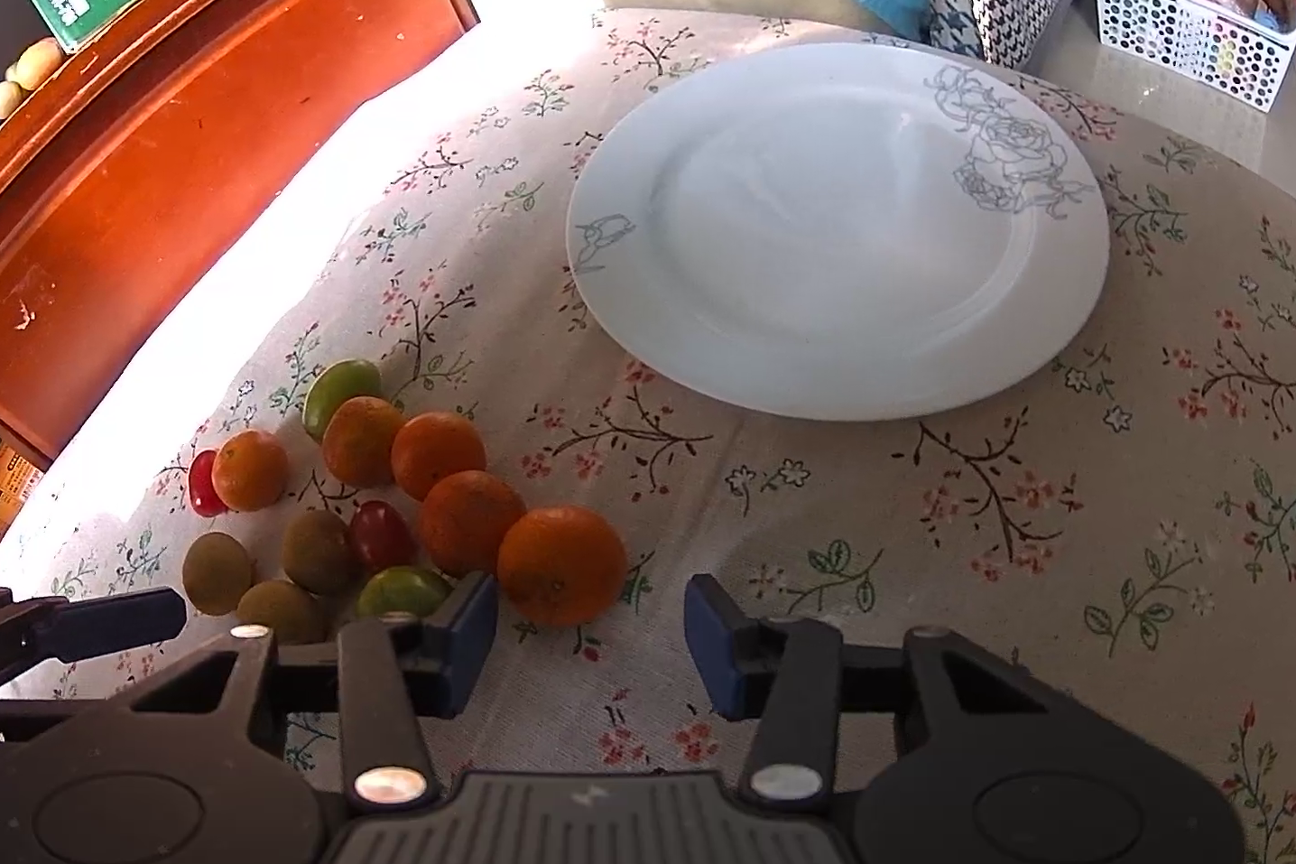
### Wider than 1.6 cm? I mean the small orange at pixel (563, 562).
yes

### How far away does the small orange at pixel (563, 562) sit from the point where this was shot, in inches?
~6.4 in

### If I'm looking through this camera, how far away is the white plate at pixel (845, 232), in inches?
~8.6 in

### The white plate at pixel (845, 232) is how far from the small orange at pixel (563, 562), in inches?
~6.0 in

